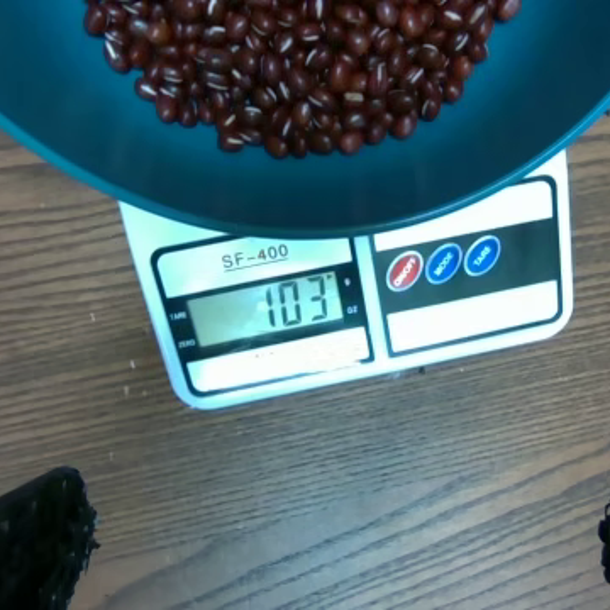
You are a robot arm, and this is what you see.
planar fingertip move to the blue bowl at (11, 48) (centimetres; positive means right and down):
(-7.4, -7.0)
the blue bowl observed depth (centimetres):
11.6
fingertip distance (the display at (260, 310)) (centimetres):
11.0
